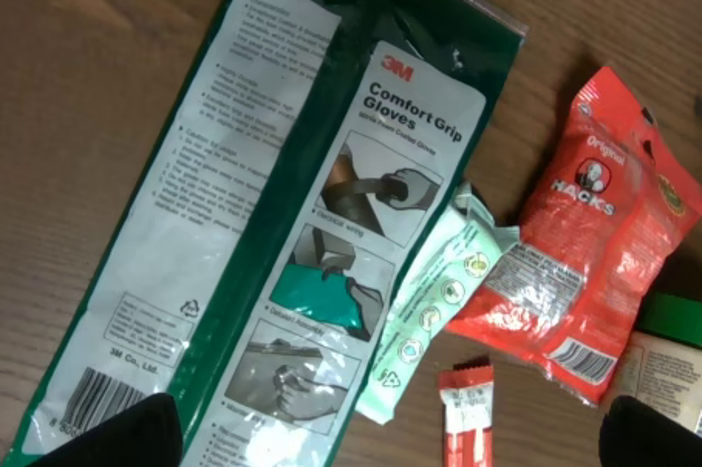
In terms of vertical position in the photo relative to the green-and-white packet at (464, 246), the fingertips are further down.
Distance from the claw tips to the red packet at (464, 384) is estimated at 20 cm.
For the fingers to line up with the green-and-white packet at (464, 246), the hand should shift 4 cm right.
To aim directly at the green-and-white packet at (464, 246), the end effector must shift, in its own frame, down.
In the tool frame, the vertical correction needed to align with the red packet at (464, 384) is 12 cm down.
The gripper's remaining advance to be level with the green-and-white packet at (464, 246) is 16 cm.
